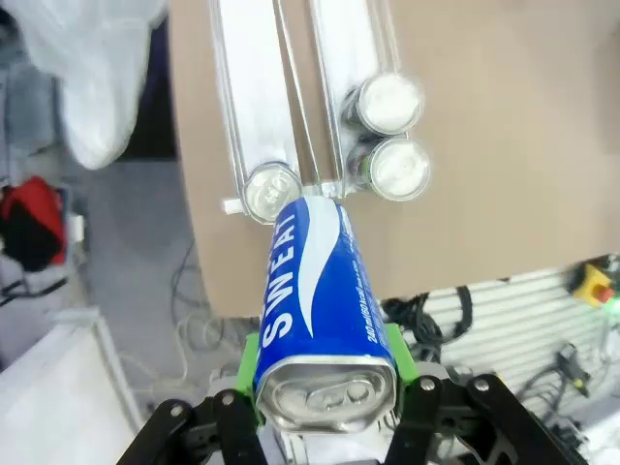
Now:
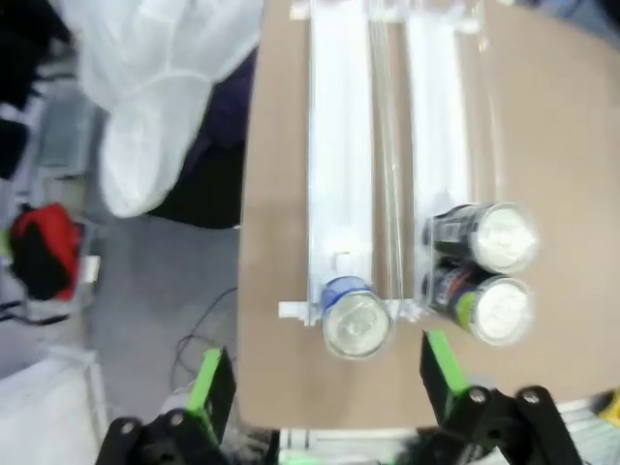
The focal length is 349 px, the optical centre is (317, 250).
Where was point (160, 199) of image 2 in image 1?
[124, 143]
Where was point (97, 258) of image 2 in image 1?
[81, 217]
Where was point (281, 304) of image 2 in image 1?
[226, 202]
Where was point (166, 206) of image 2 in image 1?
[131, 148]
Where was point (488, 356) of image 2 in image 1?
[429, 226]
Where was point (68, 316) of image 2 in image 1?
[66, 279]
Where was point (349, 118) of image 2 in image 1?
[257, 29]
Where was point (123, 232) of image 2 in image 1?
[100, 186]
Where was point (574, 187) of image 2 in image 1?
[498, 59]
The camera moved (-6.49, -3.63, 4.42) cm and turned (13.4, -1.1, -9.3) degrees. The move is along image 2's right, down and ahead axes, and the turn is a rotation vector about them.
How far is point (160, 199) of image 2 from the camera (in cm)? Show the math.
Match in image 1: (124, 143)
Lens distortion: too large to triangulate
Depth ≈ 81.5 cm
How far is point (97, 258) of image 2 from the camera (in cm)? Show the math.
Match in image 1: (81, 217)
Lens distortion: too large to triangulate
Depth ≈ 121.4 cm
